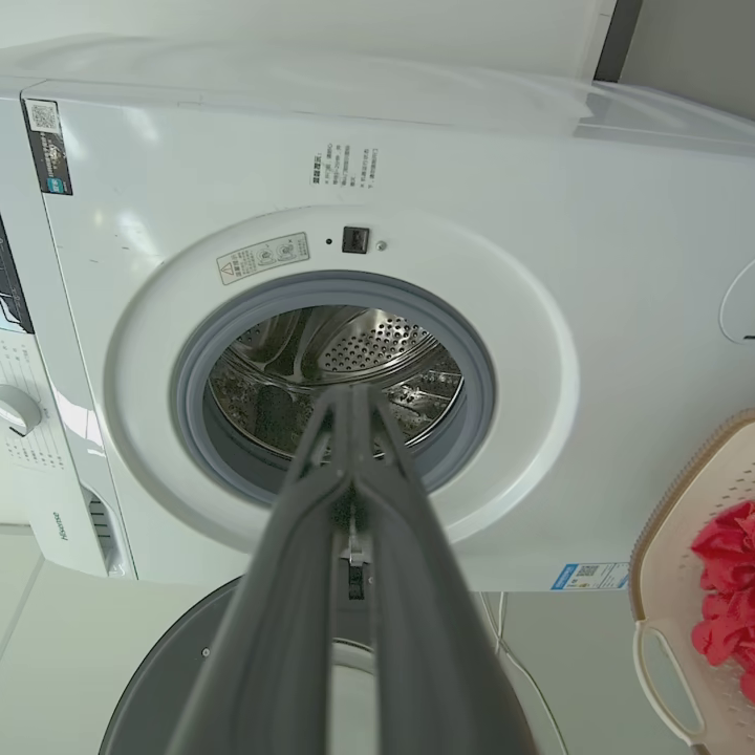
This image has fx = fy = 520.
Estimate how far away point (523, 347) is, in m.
0.510
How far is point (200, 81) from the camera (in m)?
0.411
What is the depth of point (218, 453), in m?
0.598
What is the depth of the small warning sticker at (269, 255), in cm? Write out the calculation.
Actual size ≈ 8.0 cm
Opposite edges: (219, 271), (308, 244)
Size in the image = √((308 − 219)² + (271 − 244)²) = 93 px
Depth = focal length × actual size / size in the image = 520 × 8.0 / 93 = 44.7 cm
